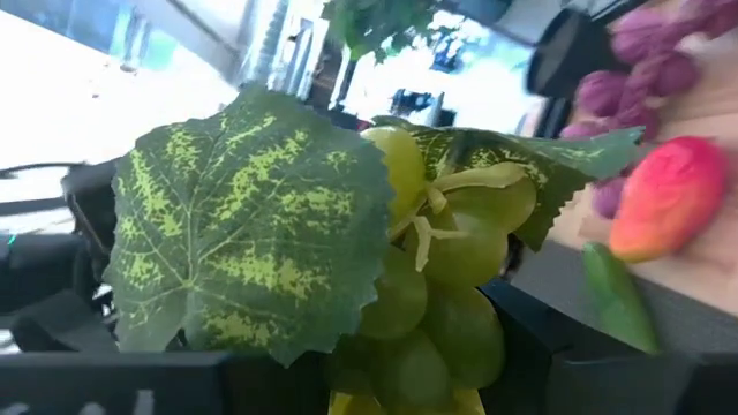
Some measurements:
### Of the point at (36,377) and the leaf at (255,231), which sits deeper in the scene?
leaf at (255,231)

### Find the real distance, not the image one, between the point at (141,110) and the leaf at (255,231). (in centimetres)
367.1

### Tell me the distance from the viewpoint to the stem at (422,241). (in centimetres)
7.6

